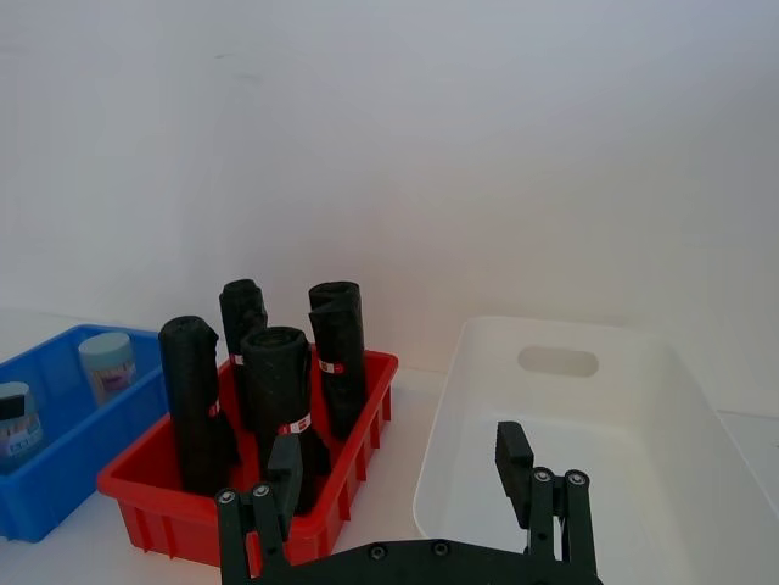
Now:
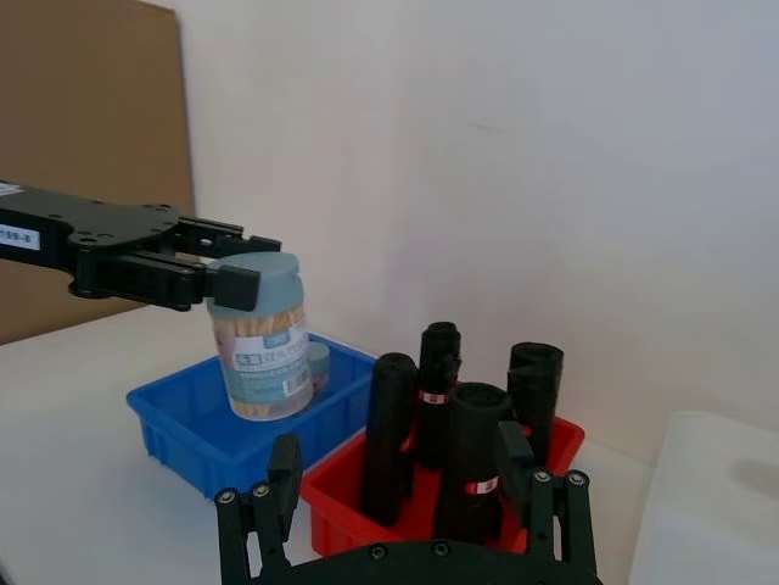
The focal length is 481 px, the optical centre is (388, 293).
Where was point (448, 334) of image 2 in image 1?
[246, 291]
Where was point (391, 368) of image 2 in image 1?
[178, 331]
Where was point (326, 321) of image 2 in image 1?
[133, 311]
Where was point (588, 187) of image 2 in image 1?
[363, 127]
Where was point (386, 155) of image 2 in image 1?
[158, 118]
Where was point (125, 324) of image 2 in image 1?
out of view
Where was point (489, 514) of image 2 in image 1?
[311, 453]
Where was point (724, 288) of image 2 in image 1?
[490, 205]
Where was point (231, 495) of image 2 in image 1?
on the gripper
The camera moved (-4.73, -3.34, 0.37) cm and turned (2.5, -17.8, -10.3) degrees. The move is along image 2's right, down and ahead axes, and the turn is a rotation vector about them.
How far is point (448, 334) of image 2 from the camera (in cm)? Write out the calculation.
Match in image 1: (246, 291)
Lens distortion: small
With the camera's turn undone = (246, 291) rotated by (-2.5, 17.8, 10.3) degrees = (399, 301)
Disparity in x = 399 - 448 = -49 px
Pixels from centre = 399 - 388 = 11 px
Depth = (focal length × move right - pixels from centre × move ahead) / disparity = (481 × (-4.73) - 11 × 0.37) / (-49) = (-2275.13 - 4.07) / (-49) = -2279.2 / (-49) = 46.5 cm
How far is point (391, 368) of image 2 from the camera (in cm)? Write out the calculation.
Match in image 1: (178, 331)
Lens distortion: small
With the camera's turn undone = (178, 331) rotated by (-2.5, 17.8, 10.3) degrees = (333, 326)
Disparity in x = 333 - 391 = -58 px
Pixels from centre = 333 - 388 = -55 px
Depth = (focal length × move right - pixels from centre × move ahead) / disparity = (481 × (-4.73) - (-55) × 0.37) / (-58) = (-2275.13 - (-20.35)) / (-58) = -2254.78 / (-58) = 38.9 cm
